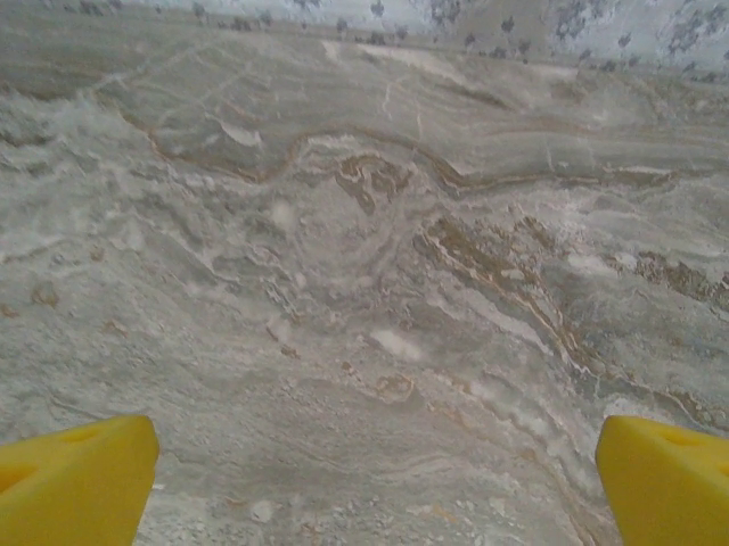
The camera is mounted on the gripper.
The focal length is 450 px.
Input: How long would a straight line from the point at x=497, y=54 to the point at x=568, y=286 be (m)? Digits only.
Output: 0.220
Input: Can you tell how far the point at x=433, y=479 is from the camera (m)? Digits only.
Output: 0.243
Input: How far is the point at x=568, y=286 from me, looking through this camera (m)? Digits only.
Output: 0.308
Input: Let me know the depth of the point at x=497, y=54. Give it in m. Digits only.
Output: 0.391
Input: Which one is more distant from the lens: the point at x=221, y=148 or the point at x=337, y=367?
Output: point at x=221, y=148
